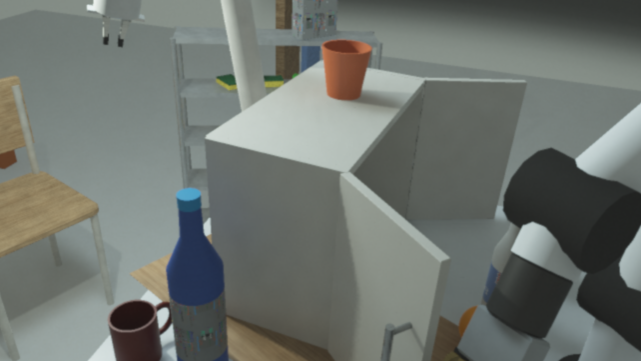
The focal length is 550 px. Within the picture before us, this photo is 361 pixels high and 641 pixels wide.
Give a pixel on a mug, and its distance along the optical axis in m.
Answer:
(140,342), 0.801 m

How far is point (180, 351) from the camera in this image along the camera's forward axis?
794mm

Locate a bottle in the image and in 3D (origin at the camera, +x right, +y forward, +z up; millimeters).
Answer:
(197, 296), at (-163, 734, -153)

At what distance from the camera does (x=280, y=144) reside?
30.79 inches

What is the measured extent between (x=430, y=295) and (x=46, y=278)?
7.275ft

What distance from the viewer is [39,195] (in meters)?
2.087

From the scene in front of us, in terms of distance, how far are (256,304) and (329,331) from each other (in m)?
0.133

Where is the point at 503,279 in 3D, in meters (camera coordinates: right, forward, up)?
(0.202, 0.600, -0.109)

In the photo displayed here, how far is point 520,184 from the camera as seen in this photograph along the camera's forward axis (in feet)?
1.957

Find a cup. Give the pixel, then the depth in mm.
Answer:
(344, 68), 906 mm

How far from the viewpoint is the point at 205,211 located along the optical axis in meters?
2.481

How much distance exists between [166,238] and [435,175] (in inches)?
71.28

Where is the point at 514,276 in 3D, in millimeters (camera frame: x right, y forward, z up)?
(210, 587, -103)

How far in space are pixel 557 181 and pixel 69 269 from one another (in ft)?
7.636

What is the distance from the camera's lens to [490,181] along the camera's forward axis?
1.185 metres

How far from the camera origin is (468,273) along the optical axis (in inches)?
41.92

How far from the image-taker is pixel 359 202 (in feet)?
2.250
